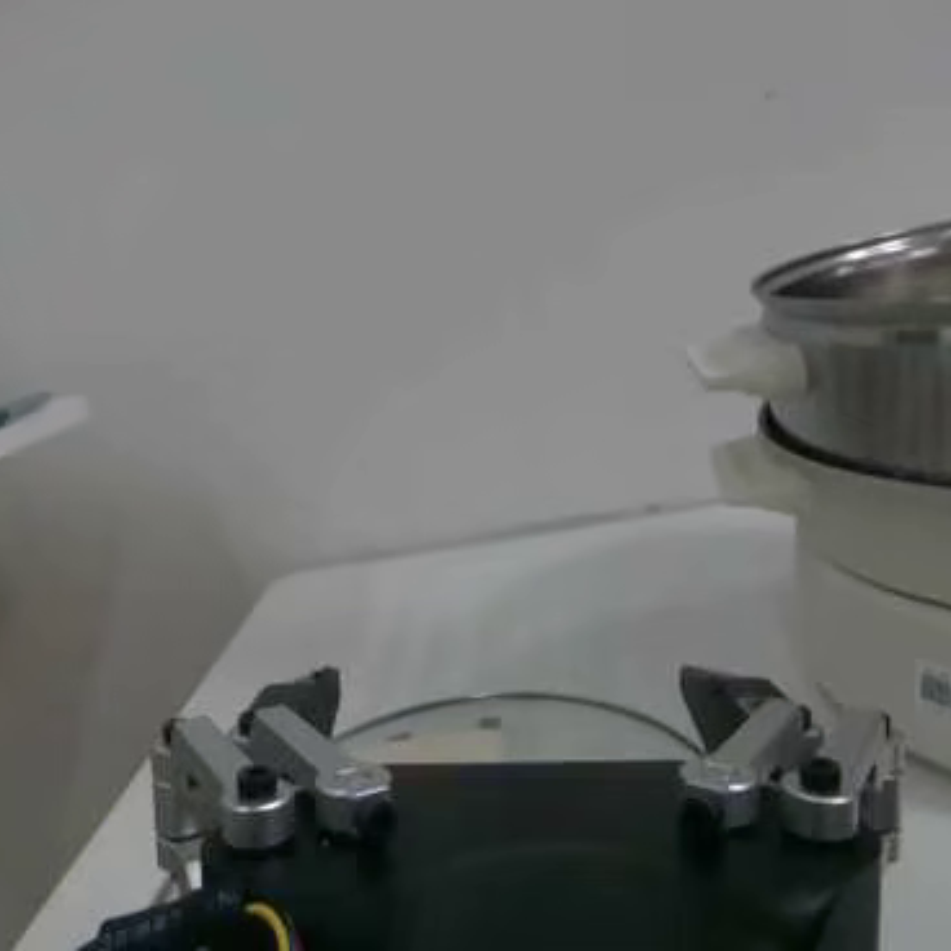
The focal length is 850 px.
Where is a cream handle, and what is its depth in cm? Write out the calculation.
Location: (750, 365)
Endpoints: (696, 372), (803, 355)
Apparent size = √((803 - 696)² + (372 - 355)²) = 108 px
True size ≈ 4.8 cm
Depth = focal length × true size / apparent size = 850 × 4.8 / 108 = 37.8 cm
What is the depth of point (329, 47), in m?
0.67
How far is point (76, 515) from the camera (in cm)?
82.0
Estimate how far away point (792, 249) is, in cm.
68.2
